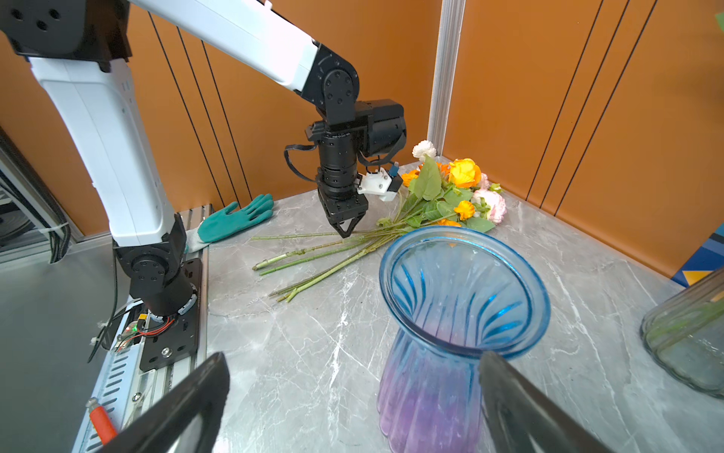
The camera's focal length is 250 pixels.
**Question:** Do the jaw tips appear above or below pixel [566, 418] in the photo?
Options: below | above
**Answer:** above

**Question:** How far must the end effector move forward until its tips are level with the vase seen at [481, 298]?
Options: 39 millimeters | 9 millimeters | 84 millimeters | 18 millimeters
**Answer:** 84 millimeters

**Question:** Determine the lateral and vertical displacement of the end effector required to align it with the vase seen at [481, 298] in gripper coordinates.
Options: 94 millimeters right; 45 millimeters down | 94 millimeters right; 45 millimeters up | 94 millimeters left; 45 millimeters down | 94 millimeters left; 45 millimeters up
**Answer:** 94 millimeters right; 45 millimeters down

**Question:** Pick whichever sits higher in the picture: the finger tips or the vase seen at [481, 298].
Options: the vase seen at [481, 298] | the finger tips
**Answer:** the vase seen at [481, 298]

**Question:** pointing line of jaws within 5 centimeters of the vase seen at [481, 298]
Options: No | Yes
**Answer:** No

